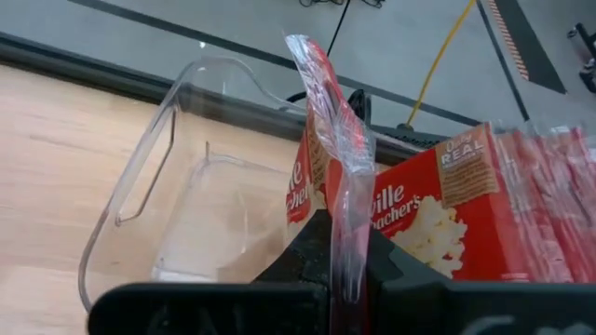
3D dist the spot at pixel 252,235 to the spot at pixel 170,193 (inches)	3.0
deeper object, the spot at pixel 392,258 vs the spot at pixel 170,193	spot at pixel 170,193
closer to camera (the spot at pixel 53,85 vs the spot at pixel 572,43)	spot at pixel 53,85
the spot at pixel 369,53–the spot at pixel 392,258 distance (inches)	81.0
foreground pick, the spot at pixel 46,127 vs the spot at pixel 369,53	spot at pixel 46,127
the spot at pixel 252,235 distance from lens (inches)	9.8
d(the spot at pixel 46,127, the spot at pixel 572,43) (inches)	182.5
